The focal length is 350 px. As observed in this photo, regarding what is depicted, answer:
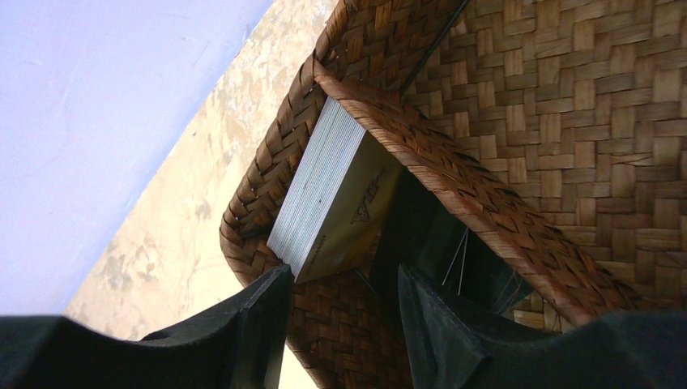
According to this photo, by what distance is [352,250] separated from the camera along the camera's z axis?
19.0 centimetres

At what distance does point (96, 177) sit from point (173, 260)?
0.335ft

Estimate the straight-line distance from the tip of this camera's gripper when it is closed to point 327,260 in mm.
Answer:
34

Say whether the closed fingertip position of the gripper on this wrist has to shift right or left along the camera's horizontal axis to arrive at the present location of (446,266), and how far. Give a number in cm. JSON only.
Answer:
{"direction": "right", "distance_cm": 5.2}

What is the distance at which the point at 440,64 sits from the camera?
0.17 metres

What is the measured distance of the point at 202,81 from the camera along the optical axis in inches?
10.60

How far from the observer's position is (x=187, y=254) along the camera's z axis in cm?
31.9

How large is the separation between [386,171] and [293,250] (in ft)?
0.19

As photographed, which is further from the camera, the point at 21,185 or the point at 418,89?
the point at 21,185

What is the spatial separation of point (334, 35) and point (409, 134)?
4.5 cm

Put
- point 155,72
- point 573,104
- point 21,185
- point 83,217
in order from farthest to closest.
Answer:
point 83,217
point 21,185
point 155,72
point 573,104

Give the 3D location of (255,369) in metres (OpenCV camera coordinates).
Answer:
(-0.023, 0.041, 0.085)

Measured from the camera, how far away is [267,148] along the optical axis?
143 mm

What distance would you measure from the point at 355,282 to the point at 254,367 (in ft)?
0.39

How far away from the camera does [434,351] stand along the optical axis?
8.2 cm

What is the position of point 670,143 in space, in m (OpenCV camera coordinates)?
(0.120, -0.020, 0.129)

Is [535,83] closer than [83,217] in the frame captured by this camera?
Yes

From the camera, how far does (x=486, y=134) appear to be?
0.17 metres

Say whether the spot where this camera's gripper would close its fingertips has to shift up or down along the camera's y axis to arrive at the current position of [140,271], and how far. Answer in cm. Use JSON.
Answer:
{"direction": "down", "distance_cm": 4.2}

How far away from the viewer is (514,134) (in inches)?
6.22

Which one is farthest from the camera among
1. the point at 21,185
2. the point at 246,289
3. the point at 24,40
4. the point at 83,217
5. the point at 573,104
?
the point at 83,217

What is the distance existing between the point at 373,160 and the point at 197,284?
0.777 feet

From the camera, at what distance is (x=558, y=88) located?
0.484 feet

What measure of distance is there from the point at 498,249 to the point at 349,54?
8.8cm

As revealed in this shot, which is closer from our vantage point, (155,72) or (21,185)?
(155,72)

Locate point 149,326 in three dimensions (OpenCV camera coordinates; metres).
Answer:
(-0.213, 0.136, 0.372)

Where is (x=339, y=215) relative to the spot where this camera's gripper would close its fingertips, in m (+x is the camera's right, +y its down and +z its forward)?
(-0.002, -0.028, 0.016)
